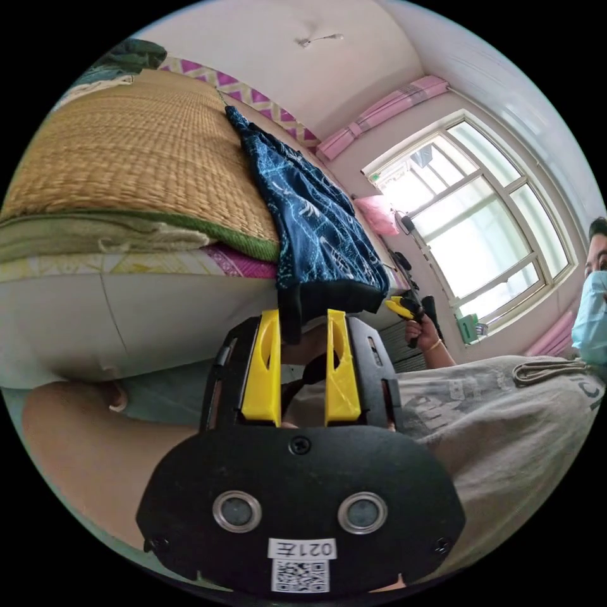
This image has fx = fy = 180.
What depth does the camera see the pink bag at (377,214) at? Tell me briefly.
Around 5.0 ft.
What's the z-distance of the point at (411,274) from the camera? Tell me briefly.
6.7 ft or so.
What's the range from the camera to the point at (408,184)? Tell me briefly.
Estimated at 6.6 ft.
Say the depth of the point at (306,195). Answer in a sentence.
It's about 1.3 ft away.
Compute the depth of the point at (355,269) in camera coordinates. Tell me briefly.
1.6 ft.
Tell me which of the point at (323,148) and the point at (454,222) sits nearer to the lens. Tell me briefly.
Going with the point at (454,222).
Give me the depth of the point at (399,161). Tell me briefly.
6.5 ft, roughly.
